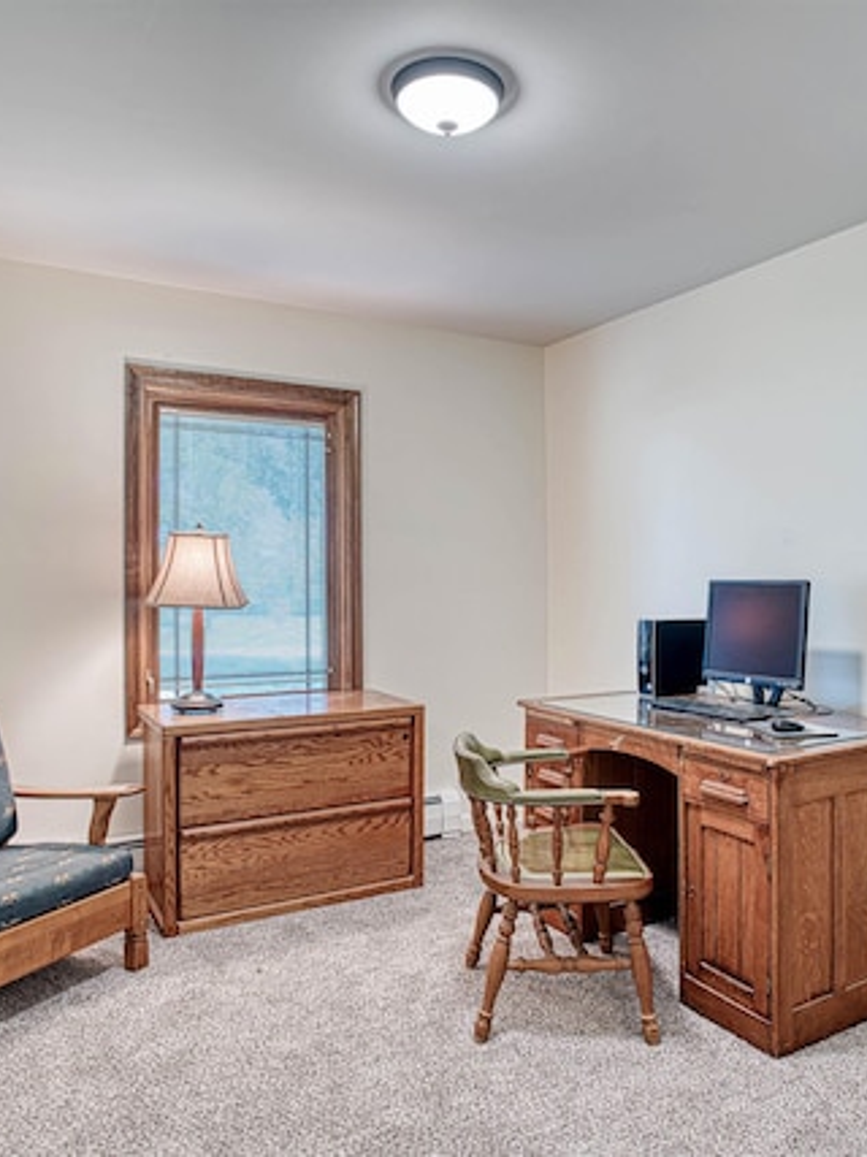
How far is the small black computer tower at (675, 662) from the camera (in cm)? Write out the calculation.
Opposite edges: (671, 618), (671, 696)
Real size ≈ 28.1 cm
Size in the image = 696 − 618 = 78 px
Focal length ≈ 900 px
Distance from the camera = focal length × real size ÷ size in the image = 900 × 28.1 ÷ 78 = 324.2 cm
